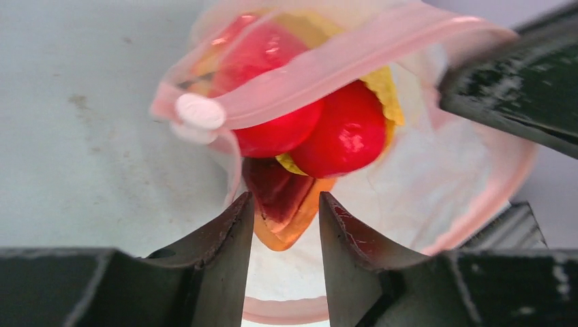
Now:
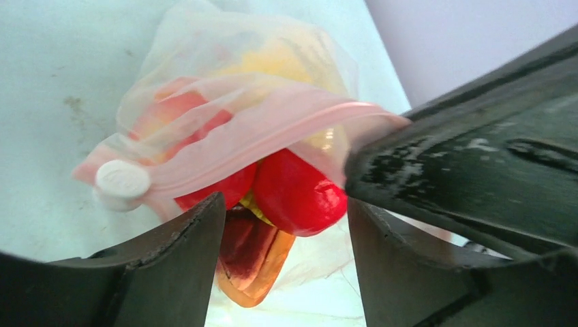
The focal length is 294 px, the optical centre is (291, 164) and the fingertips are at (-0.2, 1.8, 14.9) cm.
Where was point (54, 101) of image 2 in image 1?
[59, 99]
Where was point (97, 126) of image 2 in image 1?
[103, 121]
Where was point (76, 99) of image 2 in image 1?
[80, 96]
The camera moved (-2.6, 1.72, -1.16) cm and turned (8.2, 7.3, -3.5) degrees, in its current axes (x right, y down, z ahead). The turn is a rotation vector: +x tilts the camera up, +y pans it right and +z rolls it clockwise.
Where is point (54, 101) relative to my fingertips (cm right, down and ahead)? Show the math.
Same point in image 1: (59, 99)
Lens distortion: small
With the camera's turn undone = (59, 99) rotated by (-8.2, -7.3, 3.5) degrees = (2, 121)
Disparity in x = 2 - 54 = -52 px
Pixels from centre = 2 - 291 = -289 px
Depth = (focal length * move right - pixels from centre * move ahead) / disparity = (294 * (-2.6) - (-289) * (-1.16)) / (-52) = (-764.4 - 335.24) / (-52) = -1099.64 / (-52) = 21.1 cm
Right of the camera: about -17.2 cm
Down from the camera: about -4.6 cm
From the fingertips = (right, down, depth) - fingertips = (-17.2, -4.6, 21.1) - (-0.2, 1.8, 14.9) = (-17.0, -6.4, 6.2) cm
Would the fingertips close on that exact spot? no
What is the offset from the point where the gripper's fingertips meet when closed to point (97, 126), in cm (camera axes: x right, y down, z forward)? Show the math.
Same point in image 1: (103, 121)
Lens distortion: small
With the camera's turn undone = (103, 121) rotated by (-8.2, -7.3, 3.5) degrees = (51, 148)
Disparity in x = 51 - 97 = -46 px
Pixels from centre = 51 - 291 = -240 px
Depth = (focal length * move right - pixels from centre * move ahead) / disparity = (294 * (-2.6) - (-240) * (-1.16)) / (-46) = (-764.4 - 278.4) / (-46) = -1042.8 / (-46) = 22.7 cm
Right of the camera: about -15.2 cm
Down from the camera: about -3.0 cm
From the fingertips = (right, down, depth) - fingertips = (-15.2, -3.0, 22.7) - (-0.2, 1.8, 14.9) = (-15.0, -4.8, 7.8) cm
Would the fingertips close on that exact spot? no
